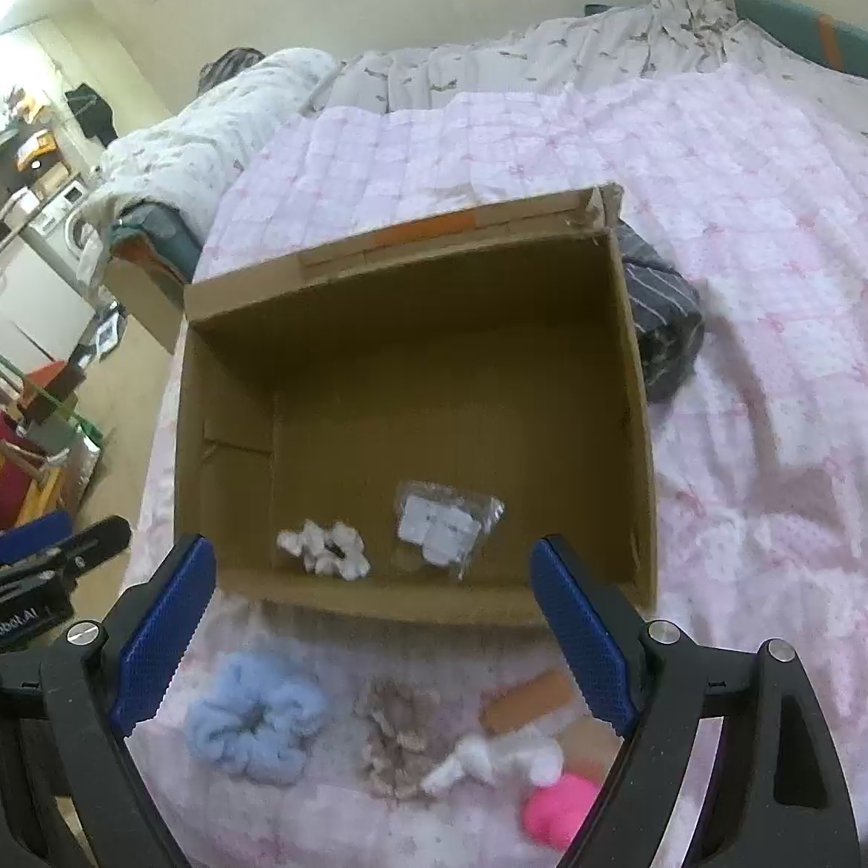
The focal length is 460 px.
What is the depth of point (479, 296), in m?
0.27
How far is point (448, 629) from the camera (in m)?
0.26
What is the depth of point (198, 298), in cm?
31.8
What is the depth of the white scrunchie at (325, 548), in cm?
31.8
